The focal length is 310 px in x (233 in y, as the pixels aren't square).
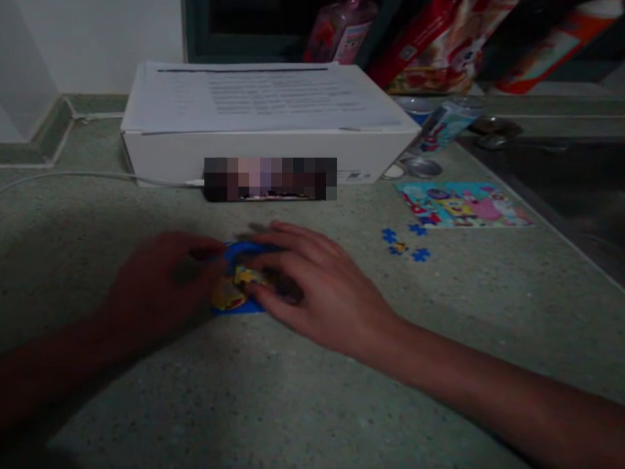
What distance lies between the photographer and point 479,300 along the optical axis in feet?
1.36

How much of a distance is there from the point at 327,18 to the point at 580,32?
1.356ft

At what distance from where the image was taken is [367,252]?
41.2 centimetres

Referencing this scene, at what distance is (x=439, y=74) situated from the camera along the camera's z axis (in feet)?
1.80

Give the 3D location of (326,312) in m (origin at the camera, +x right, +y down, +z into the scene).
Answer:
(0.006, 0.078, 0.273)

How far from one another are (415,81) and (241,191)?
420 mm

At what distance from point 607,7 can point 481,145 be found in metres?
0.30

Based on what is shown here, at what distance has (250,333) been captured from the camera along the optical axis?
1.021 feet

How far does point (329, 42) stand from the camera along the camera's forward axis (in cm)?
45.6

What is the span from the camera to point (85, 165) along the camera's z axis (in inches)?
14.57

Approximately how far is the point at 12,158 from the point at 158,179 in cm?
21.7

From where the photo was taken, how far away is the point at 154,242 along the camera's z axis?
25.8cm

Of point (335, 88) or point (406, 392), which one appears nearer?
point (406, 392)

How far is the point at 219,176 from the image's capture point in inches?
14.25

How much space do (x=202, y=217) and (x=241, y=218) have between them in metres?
0.05

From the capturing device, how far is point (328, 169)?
0.40 meters

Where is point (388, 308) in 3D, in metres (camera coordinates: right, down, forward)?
(0.058, 0.080, 0.315)

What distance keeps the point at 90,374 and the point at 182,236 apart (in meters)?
0.17

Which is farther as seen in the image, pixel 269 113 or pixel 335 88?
pixel 335 88

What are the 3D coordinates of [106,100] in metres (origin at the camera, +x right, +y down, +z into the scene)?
(-0.347, -0.304, 0.422)
